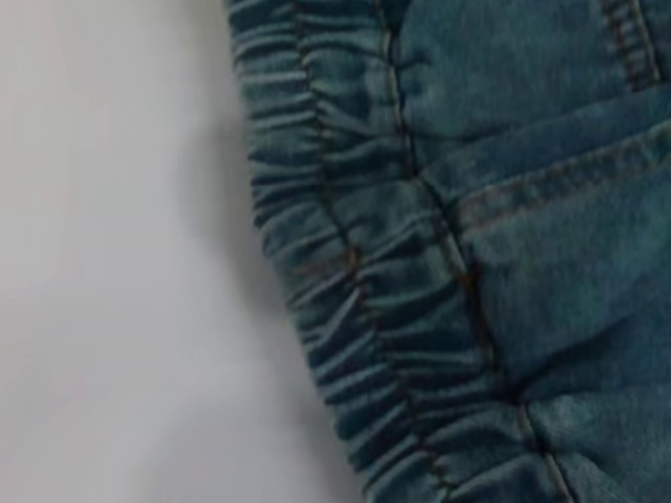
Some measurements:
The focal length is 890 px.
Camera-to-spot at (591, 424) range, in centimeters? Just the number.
22.8
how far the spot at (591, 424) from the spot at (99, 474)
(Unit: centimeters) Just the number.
12.5
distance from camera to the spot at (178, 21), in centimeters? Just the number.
26.1
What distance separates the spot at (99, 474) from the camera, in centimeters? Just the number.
22.5
